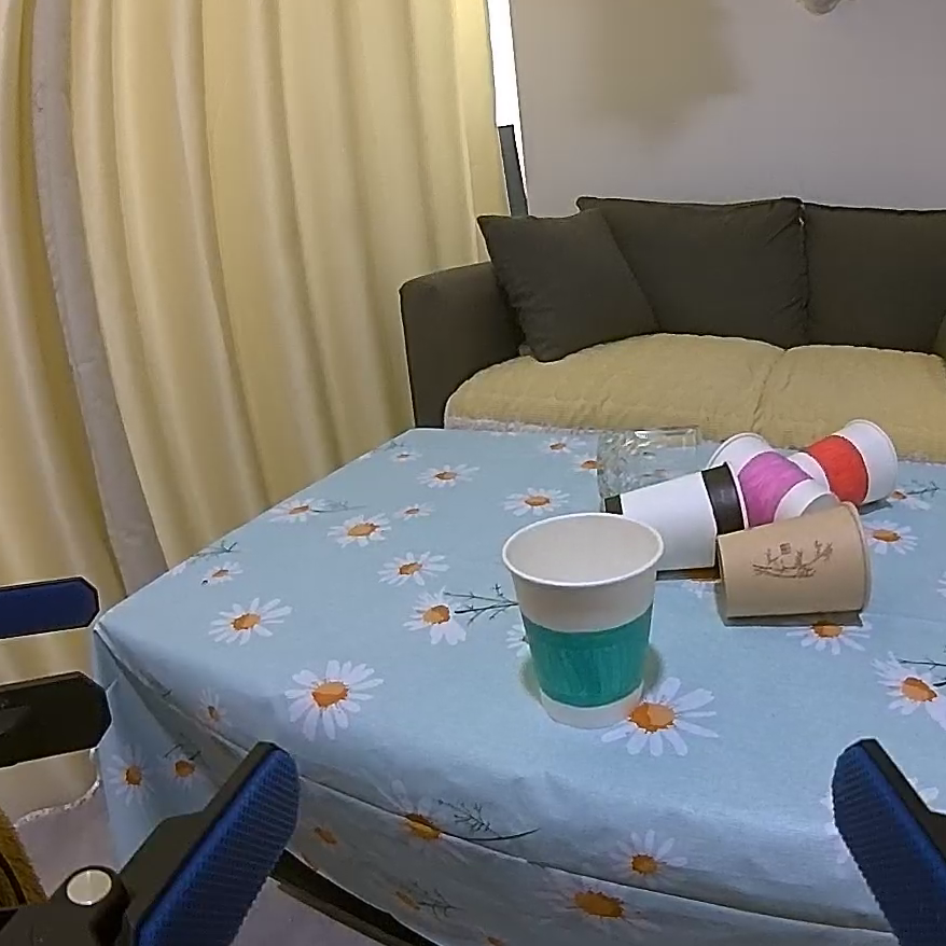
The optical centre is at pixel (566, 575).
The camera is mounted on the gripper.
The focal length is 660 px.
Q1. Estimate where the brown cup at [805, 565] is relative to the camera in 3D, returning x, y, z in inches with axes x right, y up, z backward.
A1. (5.7, 0.1, -14.7)

